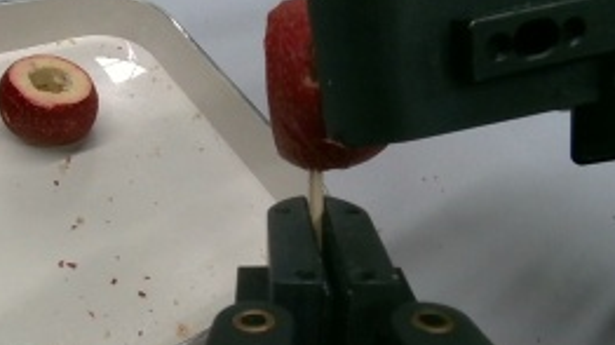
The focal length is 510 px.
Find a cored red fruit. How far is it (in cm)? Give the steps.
Location: (303, 144)
Opposite edges: (267, 28), (341, 167)
Size in pixels = sqrt((341 - 267)^2 + (167 - 28)^2) = 157 px
Actual size ≈ 2.6 cm
Depth = focal length * actual size / size in pixels = 510 * 2.6 / 157 = 8.4 cm
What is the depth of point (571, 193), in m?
0.23
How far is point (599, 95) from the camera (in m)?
0.07
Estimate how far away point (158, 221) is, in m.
0.17
